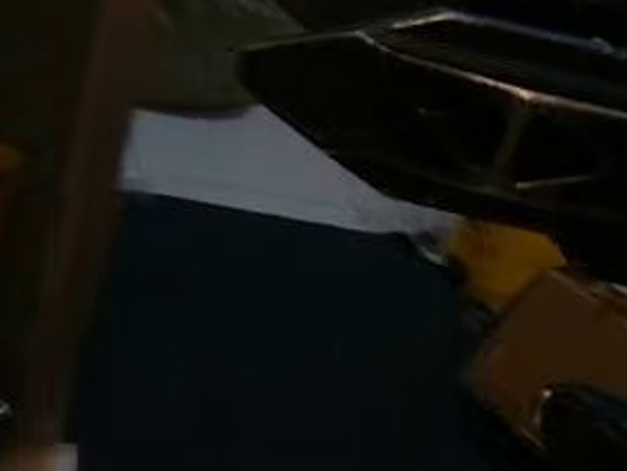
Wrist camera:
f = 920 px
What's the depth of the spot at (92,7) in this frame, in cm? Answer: approx. 87.4 centimeters
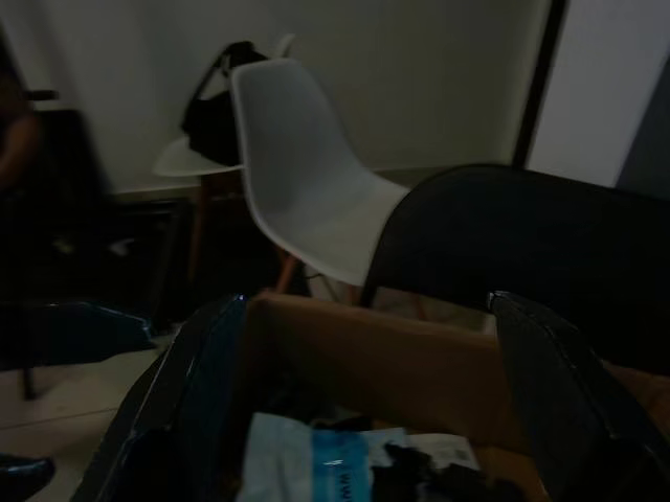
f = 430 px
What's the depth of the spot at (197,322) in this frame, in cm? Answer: approx. 8.8 centimeters
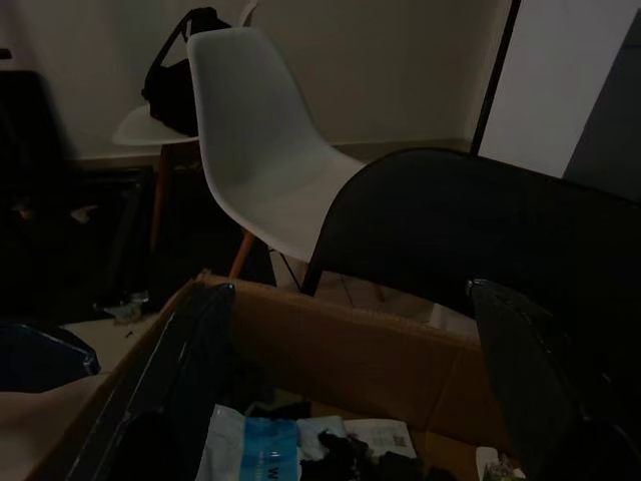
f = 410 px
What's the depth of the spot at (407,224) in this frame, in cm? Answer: approx. 46.4 centimeters
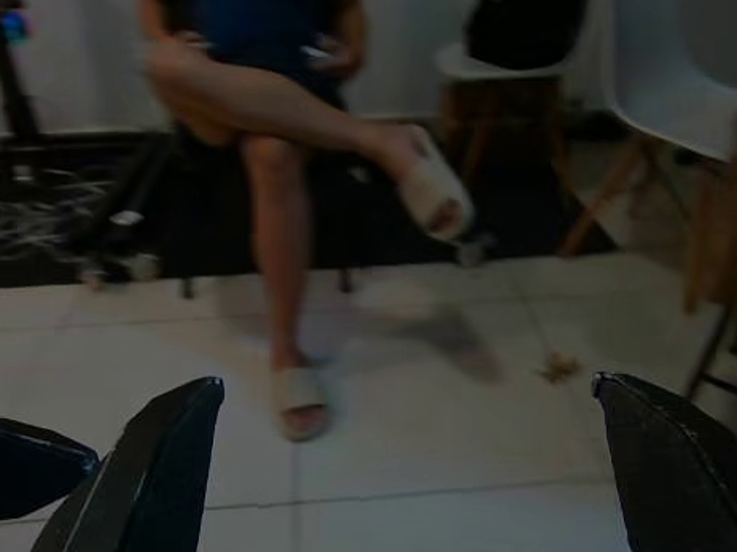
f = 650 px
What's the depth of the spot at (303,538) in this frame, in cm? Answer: approx. 100.0 centimeters
